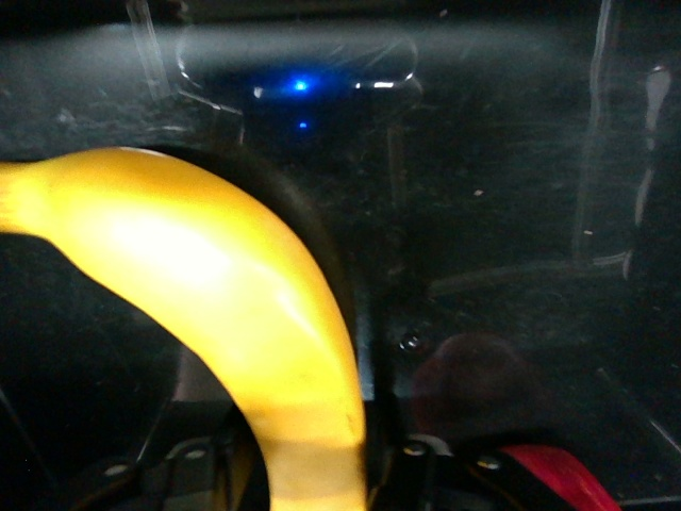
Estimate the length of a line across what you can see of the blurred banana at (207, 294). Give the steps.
Actual span: about 11.1 cm
Opposite edges: (70, 154), (362, 452)
Span in the image = sqrt((362 - 70)^2 + (452 - 154)^2) = 417 px
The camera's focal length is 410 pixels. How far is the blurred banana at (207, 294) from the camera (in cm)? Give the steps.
Depth = focal length * actual span / span in the image = 410 * 11.1 / 417 = 10.9 cm
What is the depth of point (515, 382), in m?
0.159
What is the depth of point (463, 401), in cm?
16.2
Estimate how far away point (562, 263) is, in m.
0.136
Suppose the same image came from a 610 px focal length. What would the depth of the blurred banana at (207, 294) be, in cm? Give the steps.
Depth = focal length * actual span / span in the image = 610 * 11.1 / 417 = 16.2 cm
